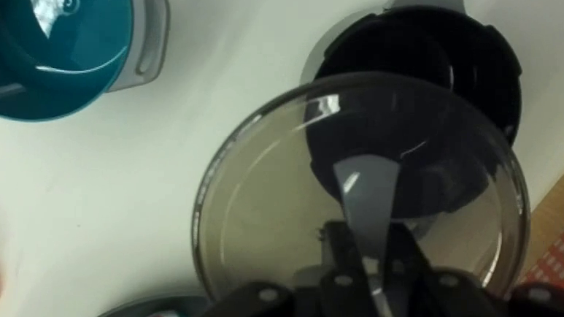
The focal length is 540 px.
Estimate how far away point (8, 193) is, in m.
0.38
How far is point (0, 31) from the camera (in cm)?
33.3
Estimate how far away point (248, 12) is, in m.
0.34
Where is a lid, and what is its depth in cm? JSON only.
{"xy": [381, 116], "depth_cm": 16.3}
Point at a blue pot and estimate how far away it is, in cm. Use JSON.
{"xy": [31, 19], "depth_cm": 33.4}
